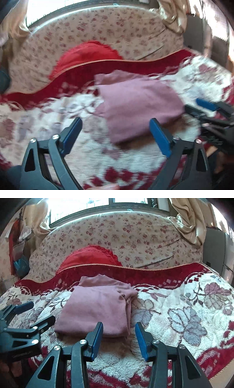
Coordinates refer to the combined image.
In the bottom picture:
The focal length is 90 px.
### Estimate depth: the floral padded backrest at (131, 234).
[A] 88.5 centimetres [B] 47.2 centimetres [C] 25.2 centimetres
B

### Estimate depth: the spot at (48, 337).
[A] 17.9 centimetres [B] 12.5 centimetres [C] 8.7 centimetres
A

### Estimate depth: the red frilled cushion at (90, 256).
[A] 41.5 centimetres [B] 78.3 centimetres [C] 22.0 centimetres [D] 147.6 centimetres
A

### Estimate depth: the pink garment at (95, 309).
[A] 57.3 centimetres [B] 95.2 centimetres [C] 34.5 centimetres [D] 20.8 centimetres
D

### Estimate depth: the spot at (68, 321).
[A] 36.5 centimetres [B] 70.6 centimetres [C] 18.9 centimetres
C

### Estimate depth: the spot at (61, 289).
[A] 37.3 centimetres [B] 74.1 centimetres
A

